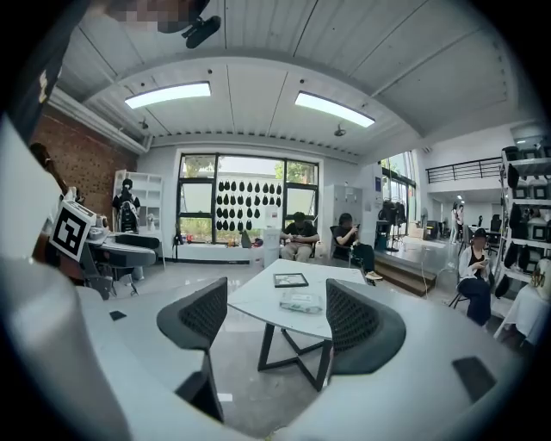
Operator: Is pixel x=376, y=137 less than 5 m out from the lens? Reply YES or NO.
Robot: YES
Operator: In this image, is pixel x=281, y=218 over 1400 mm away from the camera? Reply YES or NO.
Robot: YES
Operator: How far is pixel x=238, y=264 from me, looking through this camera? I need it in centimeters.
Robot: Depth: 271.8 cm.
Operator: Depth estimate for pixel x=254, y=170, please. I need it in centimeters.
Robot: Its depth is about 309.4 cm.
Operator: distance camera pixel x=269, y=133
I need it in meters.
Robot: 2.520 m from the camera.
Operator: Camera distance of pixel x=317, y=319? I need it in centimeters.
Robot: Depth: 43.3 cm.
